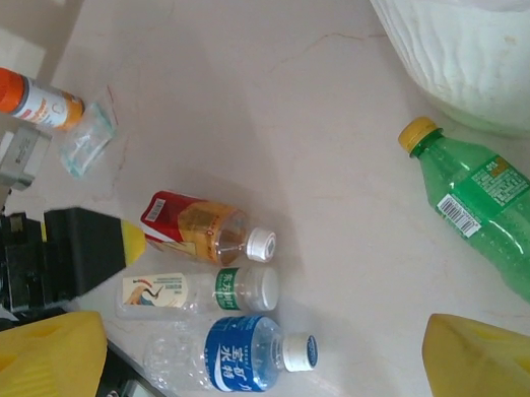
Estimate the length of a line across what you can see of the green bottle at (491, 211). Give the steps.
Physical size ≈ 5.7 cm
Opposite edges: (467, 241), (522, 175)
Size in the image = √((522 − 467)² + (241 − 175)²) = 86 px
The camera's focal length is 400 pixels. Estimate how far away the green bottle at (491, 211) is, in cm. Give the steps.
Depth = focal length × physical size / size in the image = 400 × 5.7 / 86 = 26.5 cm
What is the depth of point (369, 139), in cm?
36.9
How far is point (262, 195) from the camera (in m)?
0.411
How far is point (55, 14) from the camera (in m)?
0.642
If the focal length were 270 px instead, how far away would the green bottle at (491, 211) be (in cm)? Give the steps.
Depth = focal length × physical size / size in the image = 270 × 5.7 / 86 = 17.9 cm
